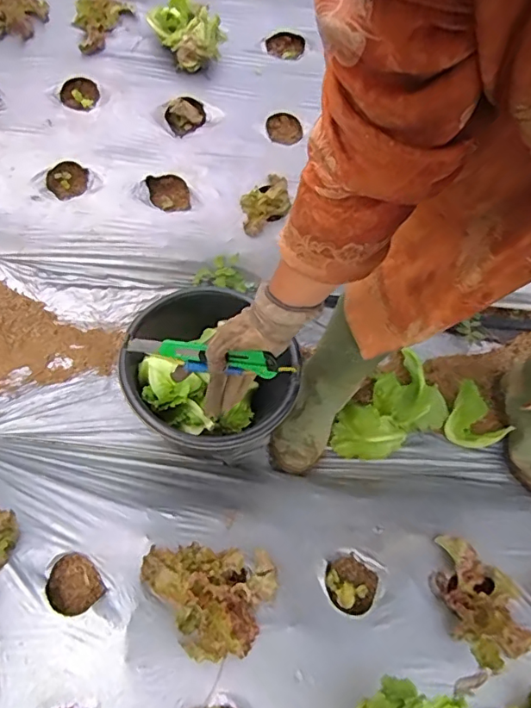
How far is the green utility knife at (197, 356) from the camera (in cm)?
62.1
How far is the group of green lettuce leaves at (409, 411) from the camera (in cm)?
98.1
